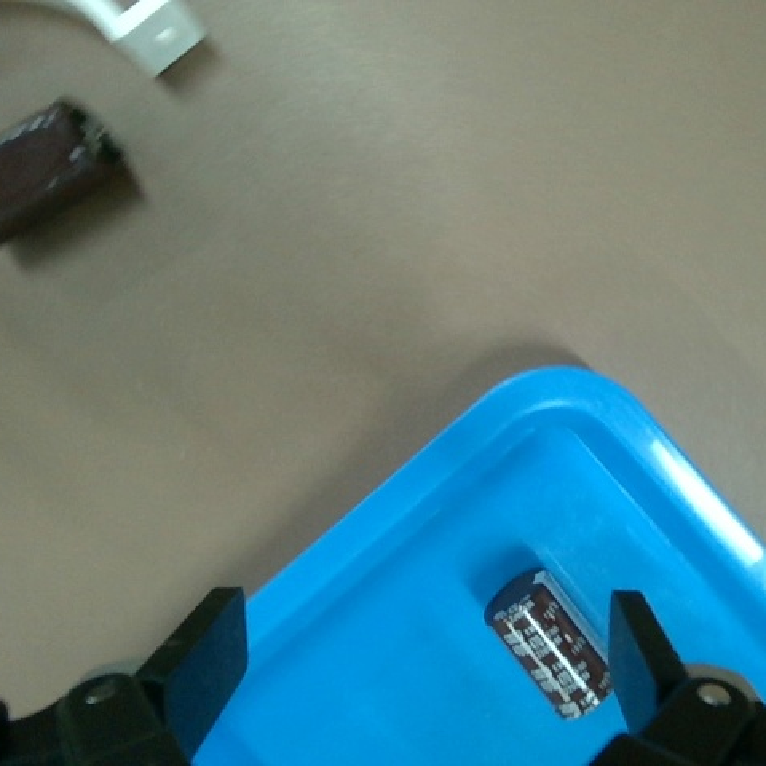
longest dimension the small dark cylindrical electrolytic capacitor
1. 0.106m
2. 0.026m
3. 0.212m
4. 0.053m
4

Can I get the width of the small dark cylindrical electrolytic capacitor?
0.025m

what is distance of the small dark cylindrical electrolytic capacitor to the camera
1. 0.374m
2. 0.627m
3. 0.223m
3

